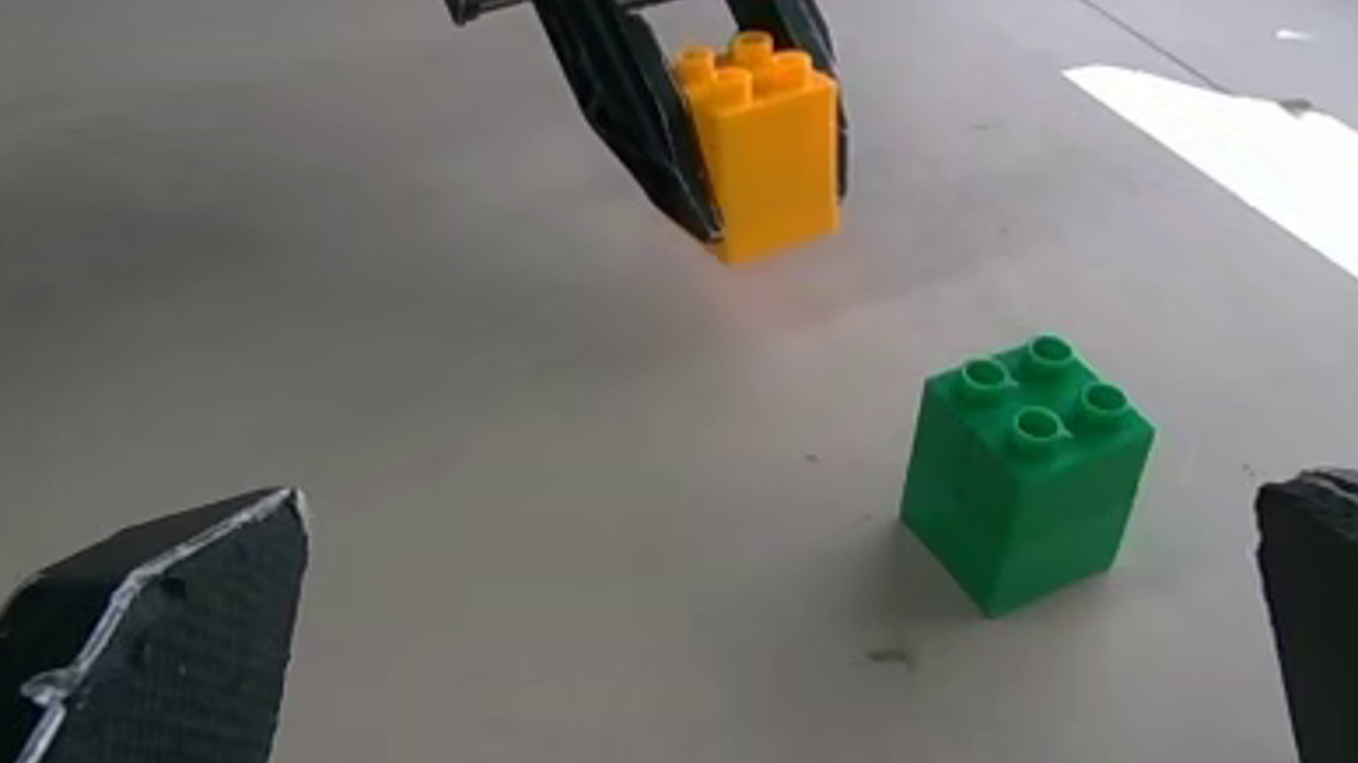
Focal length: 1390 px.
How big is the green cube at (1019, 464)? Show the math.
Actual span ≈ 5.0 cm
Endpoints: (939, 375), (1107, 563)
Span in the image = √((1107 - 939)² + (563 - 375)²) = 252 px
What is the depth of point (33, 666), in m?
0.070
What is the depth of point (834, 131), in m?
0.313
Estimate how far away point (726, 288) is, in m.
0.337
